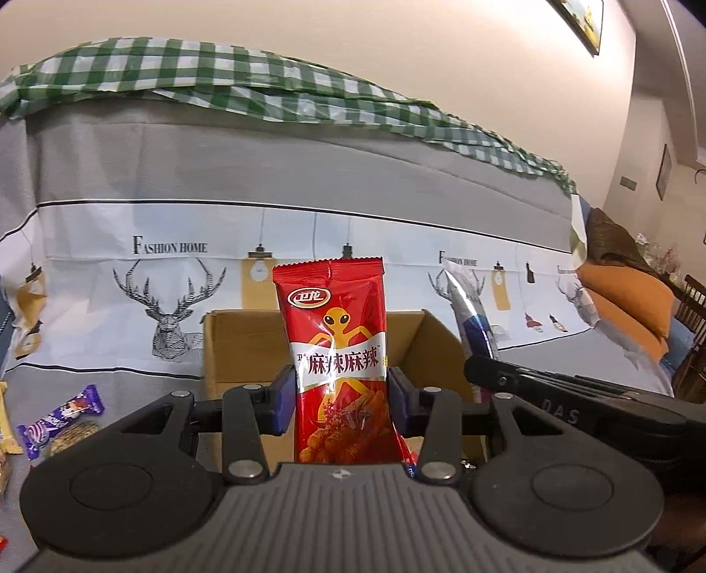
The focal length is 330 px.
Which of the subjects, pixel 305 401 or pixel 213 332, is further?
pixel 213 332

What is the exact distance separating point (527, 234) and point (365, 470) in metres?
1.031

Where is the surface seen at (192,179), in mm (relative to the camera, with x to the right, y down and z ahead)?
(-240, -185, 460)

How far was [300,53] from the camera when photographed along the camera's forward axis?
548 mm

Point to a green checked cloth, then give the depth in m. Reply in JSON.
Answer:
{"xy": [221, 75], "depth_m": 0.409}

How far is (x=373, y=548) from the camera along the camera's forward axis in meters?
0.041

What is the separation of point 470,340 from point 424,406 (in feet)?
0.405

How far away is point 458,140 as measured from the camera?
0.673 meters

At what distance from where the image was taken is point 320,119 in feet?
1.671

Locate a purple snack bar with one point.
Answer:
(62, 419)

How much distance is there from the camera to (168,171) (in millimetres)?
437

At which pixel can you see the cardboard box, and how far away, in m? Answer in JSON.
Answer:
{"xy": [238, 348], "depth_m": 0.339}

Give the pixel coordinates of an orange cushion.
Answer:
(627, 304)

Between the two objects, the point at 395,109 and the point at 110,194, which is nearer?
the point at 110,194

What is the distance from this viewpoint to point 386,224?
25.52 inches

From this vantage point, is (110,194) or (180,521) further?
(110,194)

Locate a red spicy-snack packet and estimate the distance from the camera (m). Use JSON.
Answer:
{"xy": [338, 353], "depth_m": 0.153}

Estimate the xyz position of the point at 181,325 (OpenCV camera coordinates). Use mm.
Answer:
(-247, 45, 458)

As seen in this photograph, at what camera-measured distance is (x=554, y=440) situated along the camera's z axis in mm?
64

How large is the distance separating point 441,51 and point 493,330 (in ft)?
2.409

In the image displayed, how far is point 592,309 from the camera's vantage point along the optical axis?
92.5cm

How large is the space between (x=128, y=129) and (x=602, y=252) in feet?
4.989

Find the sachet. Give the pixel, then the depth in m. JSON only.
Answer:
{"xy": [472, 318], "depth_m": 0.213}
